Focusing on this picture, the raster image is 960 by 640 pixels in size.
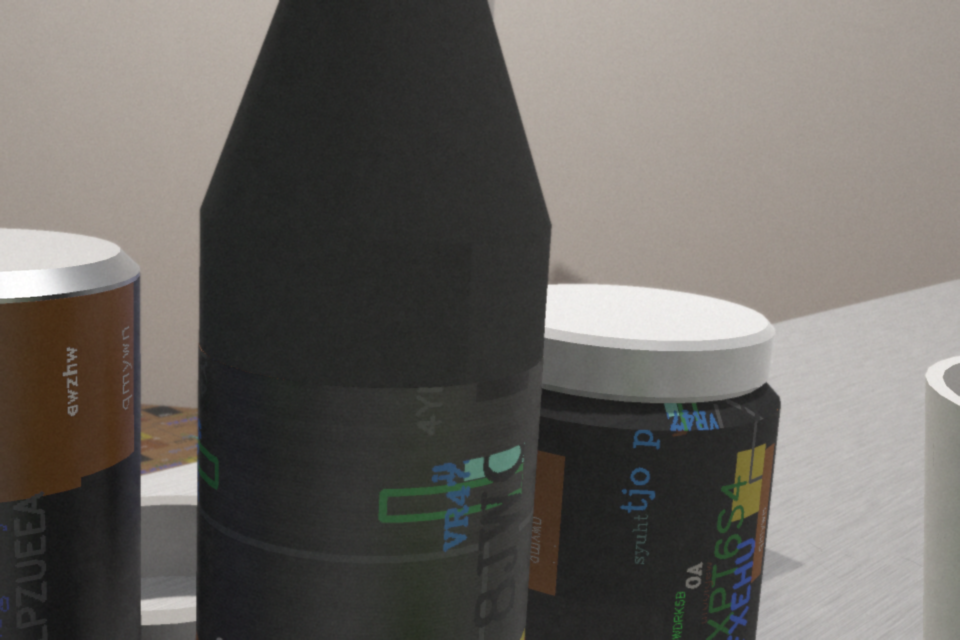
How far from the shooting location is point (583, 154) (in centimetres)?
312.2

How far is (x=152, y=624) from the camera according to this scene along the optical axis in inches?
11.96

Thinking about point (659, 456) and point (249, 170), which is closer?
point (249, 170)

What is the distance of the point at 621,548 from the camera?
28.6 cm

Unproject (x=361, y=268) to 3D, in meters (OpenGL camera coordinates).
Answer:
(-0.018, 0.008, -0.183)

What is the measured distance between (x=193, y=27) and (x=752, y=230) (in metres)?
1.522

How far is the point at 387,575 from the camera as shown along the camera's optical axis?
19.3 centimetres

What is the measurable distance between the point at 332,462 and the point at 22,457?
7.5 centimetres

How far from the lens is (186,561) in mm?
389

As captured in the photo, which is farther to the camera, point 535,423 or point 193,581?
point 193,581

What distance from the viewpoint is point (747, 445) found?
0.292 meters

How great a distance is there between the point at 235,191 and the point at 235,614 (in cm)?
6.9

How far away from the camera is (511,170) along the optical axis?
0.641 ft

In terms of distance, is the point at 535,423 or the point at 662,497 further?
the point at 662,497

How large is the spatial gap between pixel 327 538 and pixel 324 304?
0.122ft

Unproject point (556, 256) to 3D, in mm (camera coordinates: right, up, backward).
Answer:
(198, 165, -3180)

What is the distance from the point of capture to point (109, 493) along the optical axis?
9.73 inches

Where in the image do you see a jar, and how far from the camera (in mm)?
[651,467], 282 mm
